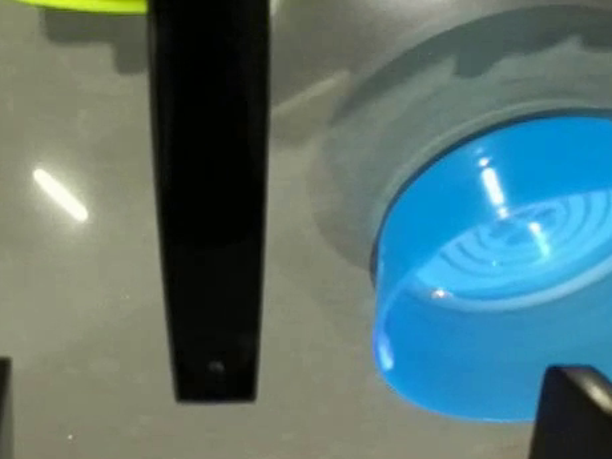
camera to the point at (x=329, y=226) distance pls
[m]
0.363 m.
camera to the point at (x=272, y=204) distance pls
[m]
0.351 m.
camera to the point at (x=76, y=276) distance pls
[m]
0.362 m.
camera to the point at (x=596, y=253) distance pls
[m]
0.387 m.
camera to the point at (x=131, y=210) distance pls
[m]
0.342 m.
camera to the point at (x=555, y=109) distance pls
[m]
0.340 m.
